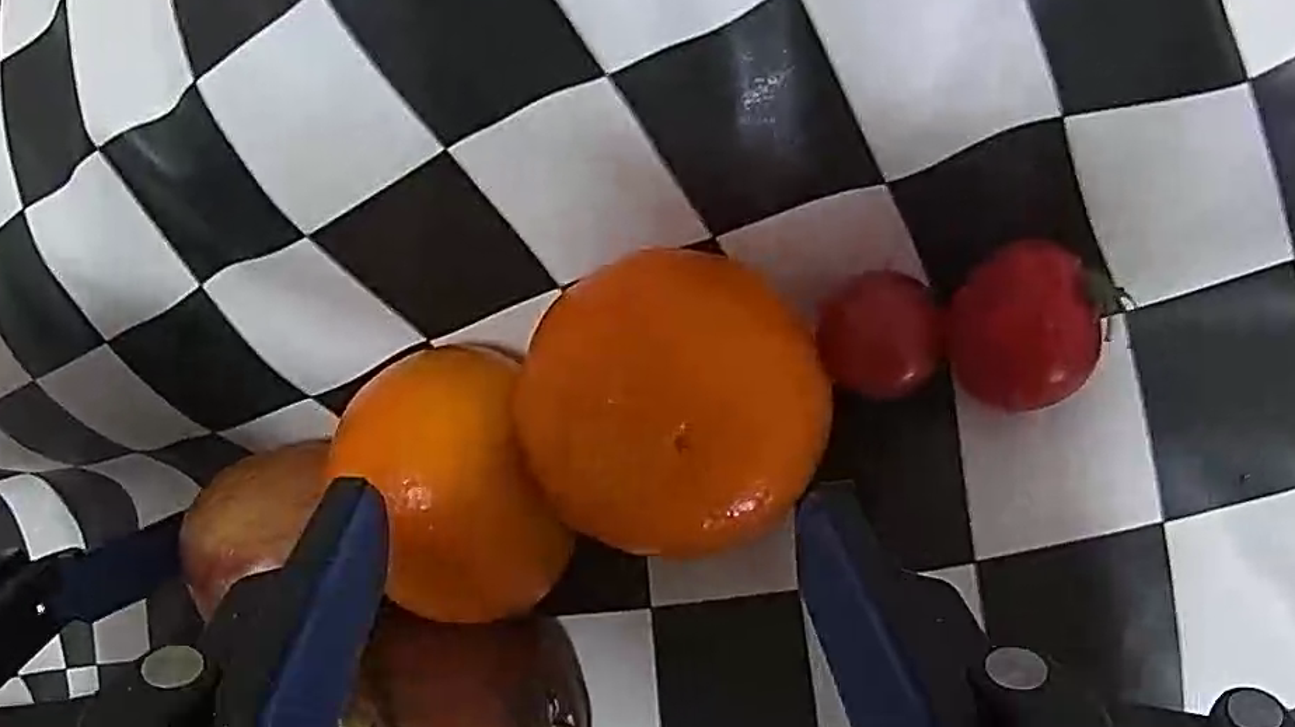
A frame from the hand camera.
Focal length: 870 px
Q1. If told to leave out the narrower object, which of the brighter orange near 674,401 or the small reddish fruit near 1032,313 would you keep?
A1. the brighter orange

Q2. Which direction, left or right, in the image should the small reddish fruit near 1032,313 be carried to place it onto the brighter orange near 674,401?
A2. left

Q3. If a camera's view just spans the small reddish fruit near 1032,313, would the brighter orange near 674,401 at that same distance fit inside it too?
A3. no

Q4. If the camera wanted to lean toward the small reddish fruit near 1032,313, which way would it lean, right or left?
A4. right

